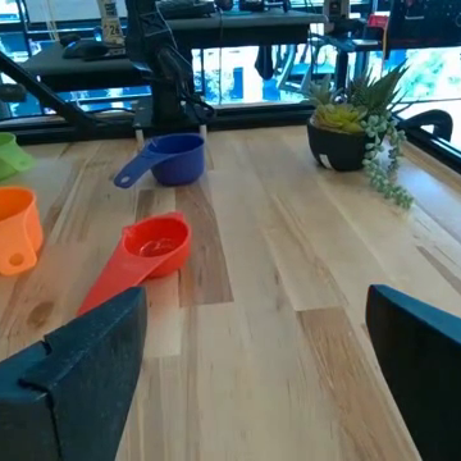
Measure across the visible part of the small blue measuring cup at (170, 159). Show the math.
Real size ~ 9.3 cm
Edges: (130, 161), (204, 159)
Size in the image = sqrt((204 - 130)**2 + (161 - 159)**2) = 74 px
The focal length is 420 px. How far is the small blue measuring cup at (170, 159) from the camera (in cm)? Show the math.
Depth = focal length * real size / size in the image = 420 * 9.3 / 74 = 52.8 cm
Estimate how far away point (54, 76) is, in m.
1.01
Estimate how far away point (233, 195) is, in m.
0.50
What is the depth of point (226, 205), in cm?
47.8
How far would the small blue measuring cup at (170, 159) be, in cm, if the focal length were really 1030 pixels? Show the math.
Depth = focal length * real size / size in the image = 1030 * 9.3 / 74 = 129.4 cm
